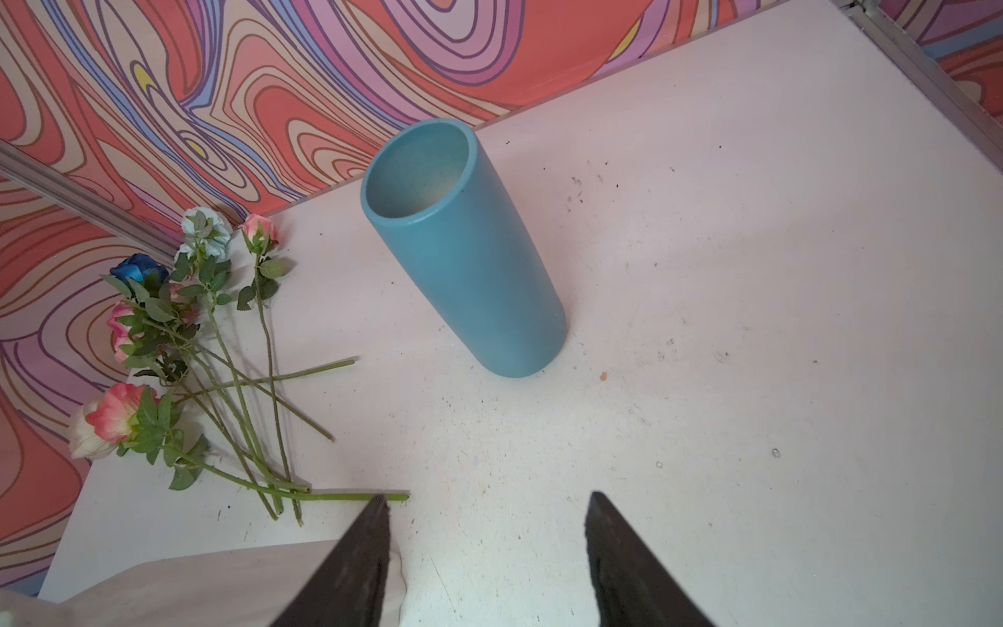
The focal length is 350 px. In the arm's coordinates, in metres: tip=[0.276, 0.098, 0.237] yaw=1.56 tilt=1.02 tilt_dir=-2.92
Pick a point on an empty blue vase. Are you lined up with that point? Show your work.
Empty blue vase: at (471, 261)
Spot straight below the gripper: (587, 523)
Offset right in the picture ≈ -0.027 m
Offset up in the picture ≈ 0.121 m
Picture right, in the arm's axes = (cos(yaw), sin(yaw)) = (cos(1.56), sin(1.56)) = (0.011, 1.000)
Picture up, in the arm's axes = (-sin(yaw), cos(yaw)) = (-1.000, 0.011)
Move = offset right × picture right + offset up × picture up = -0.027 × (0.011, 1.000) + 0.121 × (-1.000, 0.011) = (-0.121, -0.026) m
Target = tip + move = (0.276, 0.098) + (-0.121, -0.026) = (0.155, 0.072) m
Length of the move = √((-0.121)² + (-0.026)²) = 0.124 m
Lined up (within 0.02 m)? 0.124 ≥ 0.02, so no
